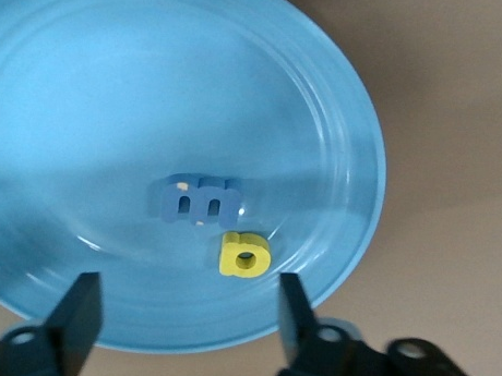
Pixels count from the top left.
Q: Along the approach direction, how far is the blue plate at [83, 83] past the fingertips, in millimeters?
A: About 17 mm, forward only.
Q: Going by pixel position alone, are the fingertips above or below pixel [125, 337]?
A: The fingertips appear above pixel [125, 337] in the 2D image.
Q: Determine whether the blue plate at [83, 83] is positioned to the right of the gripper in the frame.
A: No
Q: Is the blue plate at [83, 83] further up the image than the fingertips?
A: Yes.
